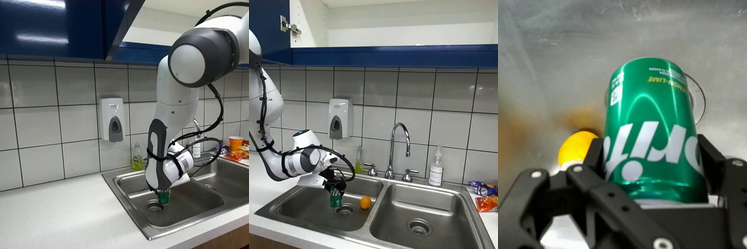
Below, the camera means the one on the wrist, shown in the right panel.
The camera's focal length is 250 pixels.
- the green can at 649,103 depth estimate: 13.3 centimetres.
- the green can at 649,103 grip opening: 4.9 centimetres.
